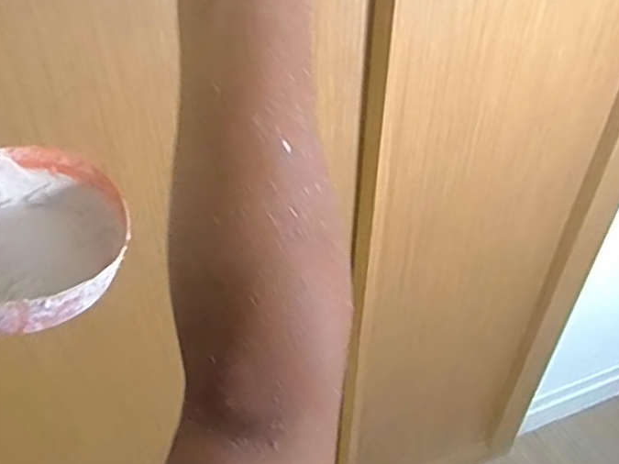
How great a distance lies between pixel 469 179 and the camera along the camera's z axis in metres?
1.608

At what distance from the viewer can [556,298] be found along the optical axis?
6.680 ft

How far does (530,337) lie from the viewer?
7.203 feet

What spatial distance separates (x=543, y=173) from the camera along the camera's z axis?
5.501 feet

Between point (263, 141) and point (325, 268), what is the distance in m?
0.068

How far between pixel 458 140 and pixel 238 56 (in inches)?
51.02

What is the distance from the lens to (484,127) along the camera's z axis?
1515mm

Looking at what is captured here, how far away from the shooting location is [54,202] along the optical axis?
2.148ft

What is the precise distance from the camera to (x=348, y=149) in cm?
128.2

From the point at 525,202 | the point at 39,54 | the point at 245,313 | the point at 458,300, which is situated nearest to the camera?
the point at 245,313

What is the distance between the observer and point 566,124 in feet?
5.175

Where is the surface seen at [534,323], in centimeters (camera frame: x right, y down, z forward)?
(79.2, 32.1, 214.5)

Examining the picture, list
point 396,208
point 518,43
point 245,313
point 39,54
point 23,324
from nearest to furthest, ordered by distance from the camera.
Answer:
point 245,313 < point 23,324 < point 39,54 < point 518,43 < point 396,208

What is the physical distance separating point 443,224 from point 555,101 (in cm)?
43.5

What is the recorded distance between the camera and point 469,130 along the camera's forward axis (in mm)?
1491

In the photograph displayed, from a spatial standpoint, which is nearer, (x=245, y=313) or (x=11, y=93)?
(x=245, y=313)

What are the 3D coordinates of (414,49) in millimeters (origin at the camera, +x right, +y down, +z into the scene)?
(215, -371, 1230)

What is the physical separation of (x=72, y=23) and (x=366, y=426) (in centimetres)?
176.7

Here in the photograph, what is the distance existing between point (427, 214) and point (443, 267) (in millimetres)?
247

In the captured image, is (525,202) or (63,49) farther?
(525,202)

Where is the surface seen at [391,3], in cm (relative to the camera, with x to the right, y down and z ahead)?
(14.8, -41.6, 109.5)

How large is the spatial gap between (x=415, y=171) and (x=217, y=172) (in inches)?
49.25
